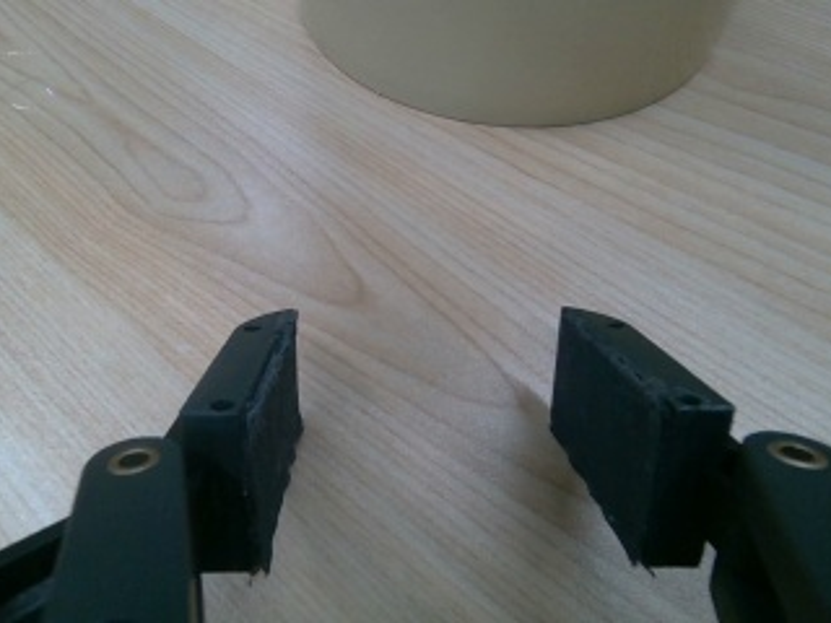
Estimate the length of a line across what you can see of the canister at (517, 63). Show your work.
Actual span: about 10.5 cm
Edge pixels: (333, 63), (705, 63)
Span in the image = 705 - 333 = 372 px
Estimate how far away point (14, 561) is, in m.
0.06
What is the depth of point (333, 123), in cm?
15.4
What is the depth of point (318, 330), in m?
0.12
